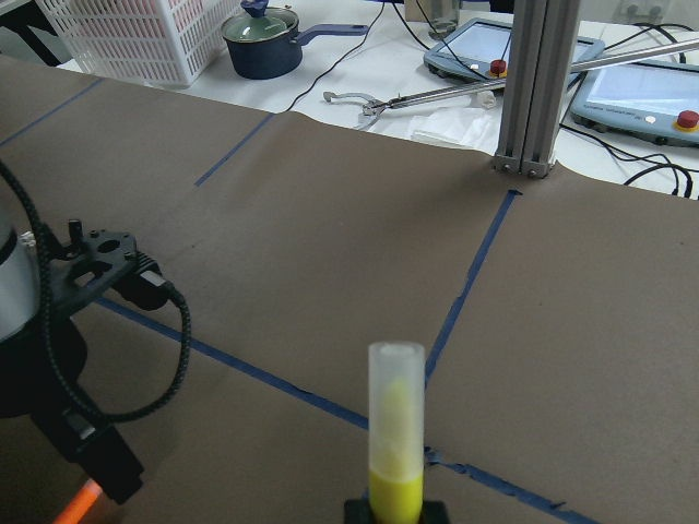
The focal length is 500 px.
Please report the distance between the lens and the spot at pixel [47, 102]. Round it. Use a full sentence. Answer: The camera sees the spot at pixel [47, 102] at a depth of 92 cm.
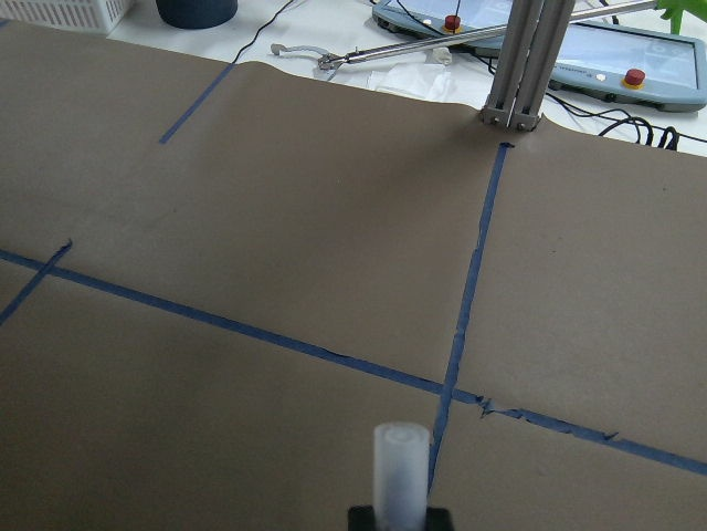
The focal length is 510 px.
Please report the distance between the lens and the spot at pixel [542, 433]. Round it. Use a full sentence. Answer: The camera sees the spot at pixel [542, 433] at a depth of 40 cm.
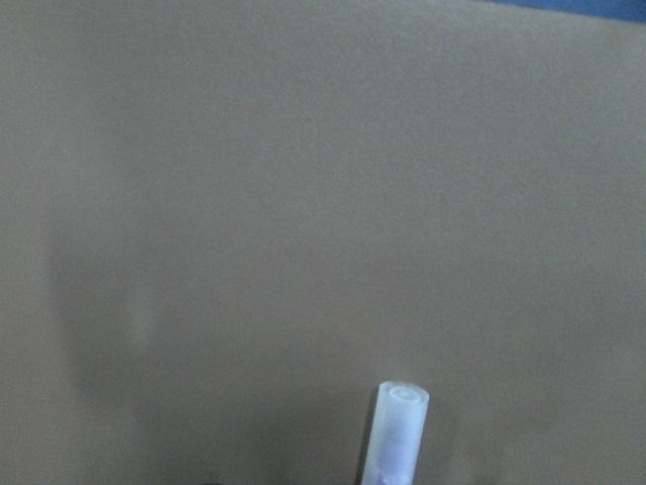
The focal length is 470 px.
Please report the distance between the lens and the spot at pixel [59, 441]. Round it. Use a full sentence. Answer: The camera sees the spot at pixel [59, 441] at a depth of 16 cm.
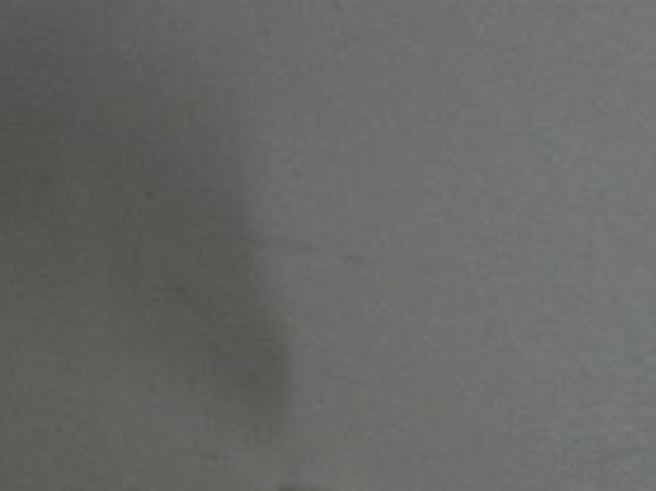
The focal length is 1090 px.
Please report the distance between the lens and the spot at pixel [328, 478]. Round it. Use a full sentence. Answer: The camera sees the spot at pixel [328, 478] at a depth of 23 cm.
